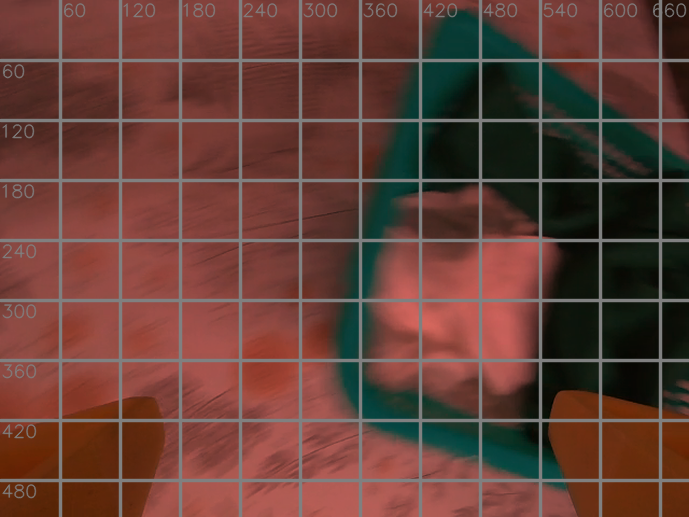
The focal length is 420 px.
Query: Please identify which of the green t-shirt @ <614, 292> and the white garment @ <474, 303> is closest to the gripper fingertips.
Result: The white garment
